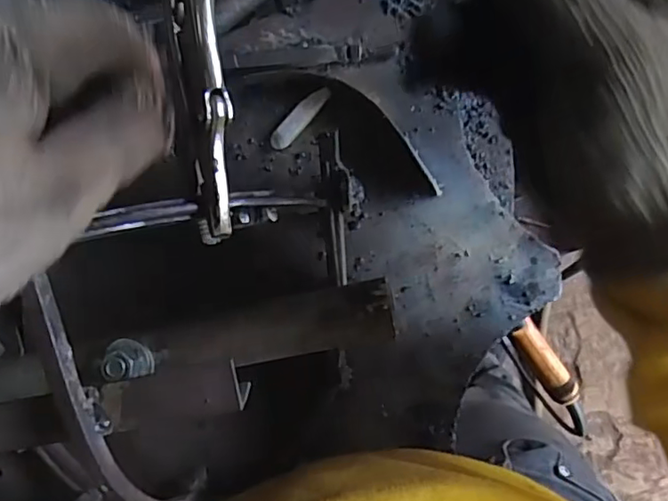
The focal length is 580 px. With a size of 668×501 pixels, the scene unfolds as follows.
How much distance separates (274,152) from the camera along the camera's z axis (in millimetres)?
357

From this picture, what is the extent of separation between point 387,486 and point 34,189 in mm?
196

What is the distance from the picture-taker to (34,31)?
0.161 meters

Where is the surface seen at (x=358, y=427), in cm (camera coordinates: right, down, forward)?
(1.5, 10.6, 34.8)

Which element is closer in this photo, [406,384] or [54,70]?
[54,70]

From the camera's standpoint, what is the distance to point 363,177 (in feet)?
1.145

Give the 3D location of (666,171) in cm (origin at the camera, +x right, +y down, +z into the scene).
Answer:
(10.3, -2.4, 18.6)

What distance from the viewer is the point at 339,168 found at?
1.044ft

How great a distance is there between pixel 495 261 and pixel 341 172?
0.339 feet

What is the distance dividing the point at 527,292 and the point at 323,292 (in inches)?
4.62

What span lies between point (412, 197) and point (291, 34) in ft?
0.407

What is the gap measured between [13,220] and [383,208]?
0.750 ft

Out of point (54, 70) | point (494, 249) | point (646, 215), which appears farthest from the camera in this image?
point (494, 249)

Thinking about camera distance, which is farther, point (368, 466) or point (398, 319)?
point (398, 319)

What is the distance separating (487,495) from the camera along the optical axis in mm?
267

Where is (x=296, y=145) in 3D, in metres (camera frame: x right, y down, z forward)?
(-0.023, -0.064, 0.352)

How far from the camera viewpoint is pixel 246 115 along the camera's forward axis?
0.358m

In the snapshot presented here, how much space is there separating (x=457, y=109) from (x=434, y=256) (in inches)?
3.39

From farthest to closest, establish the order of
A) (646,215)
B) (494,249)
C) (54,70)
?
(494,249) > (646,215) > (54,70)

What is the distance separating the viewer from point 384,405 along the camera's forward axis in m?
0.347

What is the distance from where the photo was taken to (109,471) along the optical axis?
0.270 m

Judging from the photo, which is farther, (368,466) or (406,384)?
(406,384)

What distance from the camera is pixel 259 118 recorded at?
358 mm
